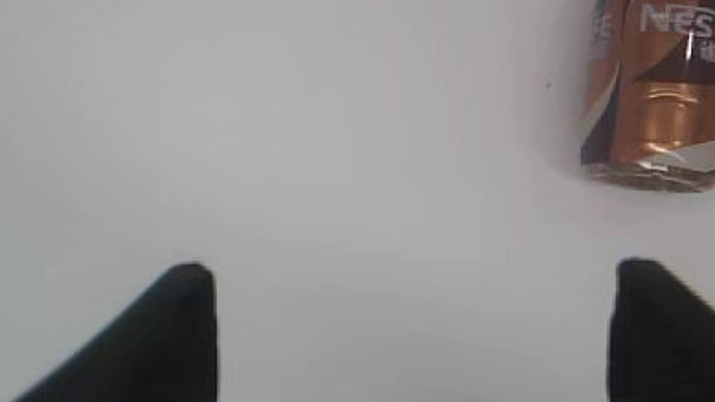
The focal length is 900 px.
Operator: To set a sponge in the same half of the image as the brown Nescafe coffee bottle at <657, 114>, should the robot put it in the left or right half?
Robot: right
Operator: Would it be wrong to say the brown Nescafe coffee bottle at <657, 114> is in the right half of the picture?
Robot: no
